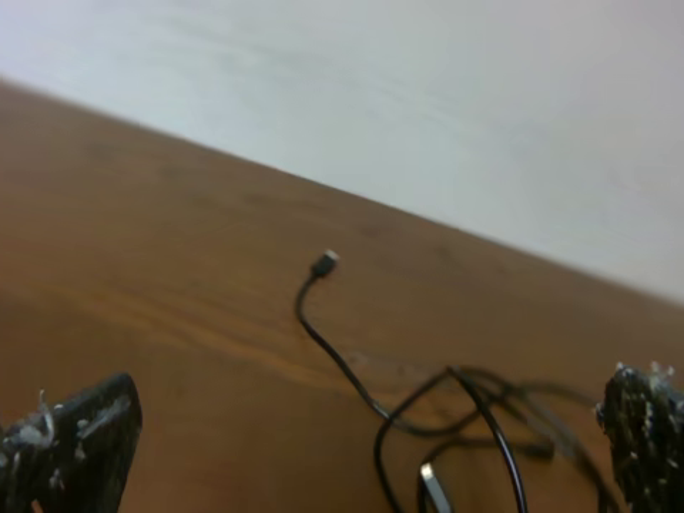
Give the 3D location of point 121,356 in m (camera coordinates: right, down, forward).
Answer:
(-0.142, 0.065, 0.305)

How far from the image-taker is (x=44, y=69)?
1.976ft

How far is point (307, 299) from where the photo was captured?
0.405 metres

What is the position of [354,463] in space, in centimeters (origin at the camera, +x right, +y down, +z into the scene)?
(0.8, 12.8, 28.5)

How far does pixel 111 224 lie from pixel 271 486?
0.282m

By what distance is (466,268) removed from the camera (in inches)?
20.81

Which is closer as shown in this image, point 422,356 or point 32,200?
point 422,356

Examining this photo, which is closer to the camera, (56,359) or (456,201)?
(56,359)

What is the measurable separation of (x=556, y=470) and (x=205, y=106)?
1.777 ft

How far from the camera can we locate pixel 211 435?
27.4 cm

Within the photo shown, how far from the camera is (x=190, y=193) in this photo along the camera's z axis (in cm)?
50.6

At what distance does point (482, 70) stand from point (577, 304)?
29.2 cm

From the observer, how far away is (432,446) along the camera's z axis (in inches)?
12.25

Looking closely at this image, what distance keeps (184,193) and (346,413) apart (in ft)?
1.012

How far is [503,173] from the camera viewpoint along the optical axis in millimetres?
571

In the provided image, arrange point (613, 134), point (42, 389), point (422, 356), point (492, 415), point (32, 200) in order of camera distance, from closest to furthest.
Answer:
point (42, 389) < point (492, 415) < point (422, 356) < point (32, 200) < point (613, 134)

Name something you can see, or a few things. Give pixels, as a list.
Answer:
- black cable [338, 355]

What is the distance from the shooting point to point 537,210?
58.8 cm
